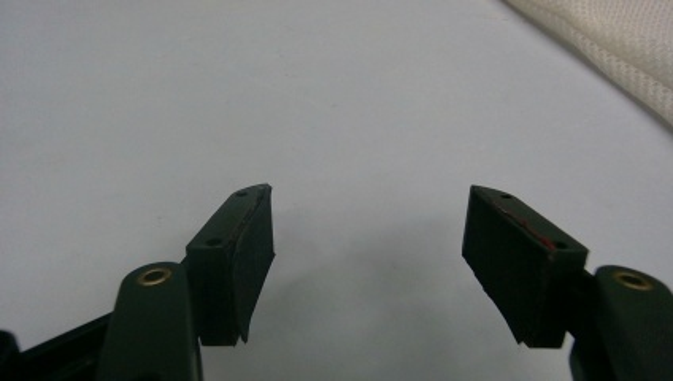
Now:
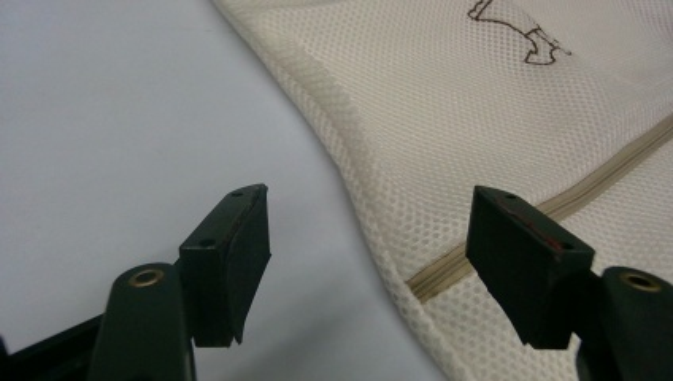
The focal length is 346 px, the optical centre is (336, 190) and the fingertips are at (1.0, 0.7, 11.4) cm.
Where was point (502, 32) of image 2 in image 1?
out of view
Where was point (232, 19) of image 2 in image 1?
[537, 10]
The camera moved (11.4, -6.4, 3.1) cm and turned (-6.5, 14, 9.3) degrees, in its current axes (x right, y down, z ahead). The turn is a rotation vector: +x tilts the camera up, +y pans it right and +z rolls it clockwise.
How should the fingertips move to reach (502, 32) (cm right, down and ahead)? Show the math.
Match in image 1: out of view, so can't triangulate
Estimated depth ≈ 24.9 cm
Right of the camera ≈ 12.1 cm
Down from the camera ≈ -11.5 cm
Offset = (right, down, depth) − fingertips = (12.1, -11.5, 24.9) − (1.0, 0.7, 11.4) = (11.1, -12.2, 13.5) cm
If I closed now, would that point be between the fingertips? no
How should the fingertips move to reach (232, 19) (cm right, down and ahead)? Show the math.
Match in image 1: (537, 10)
Lens distortion: small
Without the rotation = (537, 10) rotated by (6.5, -14, -9.3) degrees = (414, -46)
Shift in x = 414 − 232 = 182 px
Pixels from centre = 414 − 336 = 78 px
Depth = (focal length × move right − pixels from centre × move ahead) / shift = (346 × 11.4 − 78 × 3.1) / 182 = (3944.4 − 241.8) / 182 = 3702.6 / 182 = 20.3 cm
Right of the camera = (x − centre x) × depth / focal length = (232 − 336) × 20.3 / 346 = -6.1 cm
Down from the camera = (y − centre y) × depth / focal length = (19 − 190) × 20.3 / 346 = -10.0 cm
Offset = (right, down, depth) − fingertips = (-6.1, -10.0, 20.3) − (1.0, 0.7, 11.4) = (-7.1, -10.7, 8.9) cm
If I closed now, would that point be between the fingertips? no
